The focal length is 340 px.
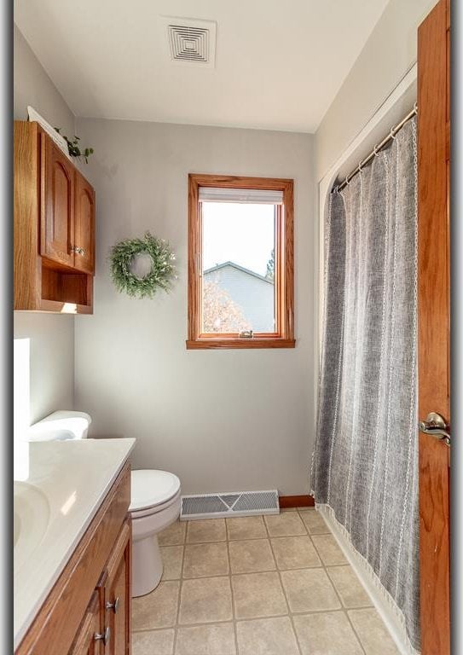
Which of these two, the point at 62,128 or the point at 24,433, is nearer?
the point at 24,433

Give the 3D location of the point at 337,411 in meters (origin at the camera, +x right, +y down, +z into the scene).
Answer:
(0.59, 0.47, 1.92)

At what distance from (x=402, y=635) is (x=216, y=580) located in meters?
0.80

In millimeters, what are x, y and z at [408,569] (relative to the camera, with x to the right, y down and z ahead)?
(581, 796, 1130)

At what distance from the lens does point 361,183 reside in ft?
5.33

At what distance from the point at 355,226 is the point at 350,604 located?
174 centimetres

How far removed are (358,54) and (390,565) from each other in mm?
2179

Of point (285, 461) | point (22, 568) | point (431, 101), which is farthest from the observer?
point (285, 461)

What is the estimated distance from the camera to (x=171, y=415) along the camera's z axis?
220cm

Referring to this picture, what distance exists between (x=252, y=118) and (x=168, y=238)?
0.90m

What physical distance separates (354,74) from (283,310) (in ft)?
4.26

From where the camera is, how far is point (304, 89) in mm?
1854

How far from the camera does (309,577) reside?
5.43 feet

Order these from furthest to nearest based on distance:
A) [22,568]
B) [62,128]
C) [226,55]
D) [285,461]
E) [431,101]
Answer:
1. [285,461]
2. [62,128]
3. [226,55]
4. [431,101]
5. [22,568]

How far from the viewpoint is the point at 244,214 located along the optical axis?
7.62ft

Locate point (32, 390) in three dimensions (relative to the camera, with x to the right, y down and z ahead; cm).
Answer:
(-94, 30, 163)

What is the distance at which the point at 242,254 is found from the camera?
232 cm

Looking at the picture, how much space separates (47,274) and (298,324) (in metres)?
1.51

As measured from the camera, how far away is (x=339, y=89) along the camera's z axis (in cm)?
184

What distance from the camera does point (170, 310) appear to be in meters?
2.18

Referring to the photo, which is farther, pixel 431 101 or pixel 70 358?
pixel 70 358

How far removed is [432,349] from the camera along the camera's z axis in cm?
90

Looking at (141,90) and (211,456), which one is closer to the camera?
(141,90)
